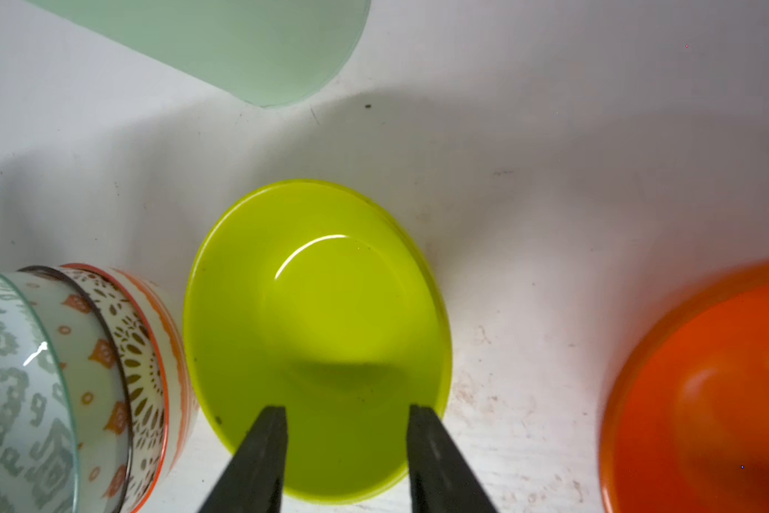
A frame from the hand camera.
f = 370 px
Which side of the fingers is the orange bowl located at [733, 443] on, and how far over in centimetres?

13.1cm to the right, approximately.

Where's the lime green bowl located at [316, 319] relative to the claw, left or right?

Hmm, left.

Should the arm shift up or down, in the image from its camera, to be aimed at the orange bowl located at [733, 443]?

The gripper should go down.

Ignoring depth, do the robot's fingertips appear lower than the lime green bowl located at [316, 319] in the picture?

Yes.

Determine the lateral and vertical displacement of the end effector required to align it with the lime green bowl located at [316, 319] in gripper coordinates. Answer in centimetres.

The gripper should go 1.2cm to the left and 3.6cm down.

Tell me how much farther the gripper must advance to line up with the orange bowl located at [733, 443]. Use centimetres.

1.8cm.

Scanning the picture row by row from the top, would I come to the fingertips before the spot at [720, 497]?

Yes.

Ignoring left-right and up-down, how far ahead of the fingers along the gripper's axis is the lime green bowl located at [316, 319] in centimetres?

7.8cm or so.

